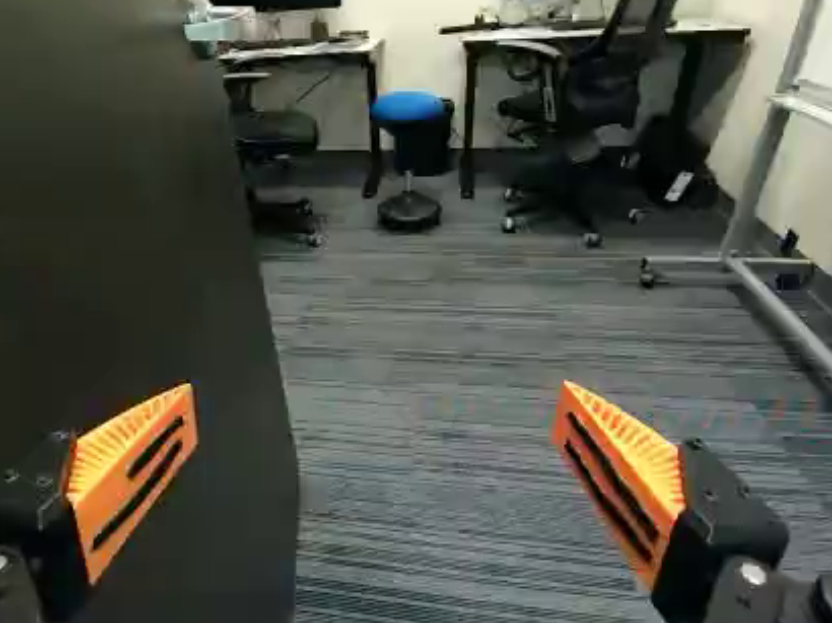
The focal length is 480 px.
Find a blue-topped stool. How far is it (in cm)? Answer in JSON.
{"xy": [414, 118], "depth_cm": 198.6}
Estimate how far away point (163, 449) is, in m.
0.168
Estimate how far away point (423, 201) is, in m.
2.401
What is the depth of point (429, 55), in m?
2.794
